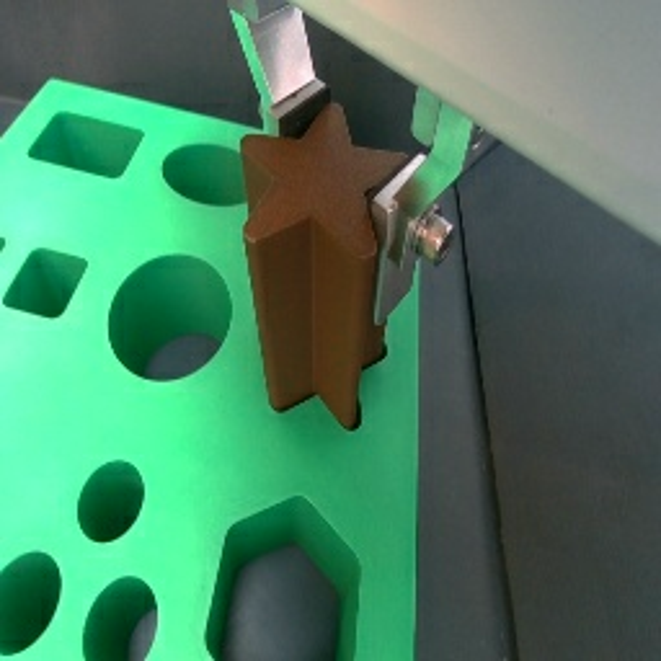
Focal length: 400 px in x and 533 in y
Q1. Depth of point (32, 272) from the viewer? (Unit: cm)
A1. 18.7

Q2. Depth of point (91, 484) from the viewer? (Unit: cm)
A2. 14.5

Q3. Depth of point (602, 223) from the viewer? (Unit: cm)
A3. 22.0

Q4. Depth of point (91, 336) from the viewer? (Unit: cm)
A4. 16.9

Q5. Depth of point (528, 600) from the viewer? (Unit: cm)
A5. 17.6

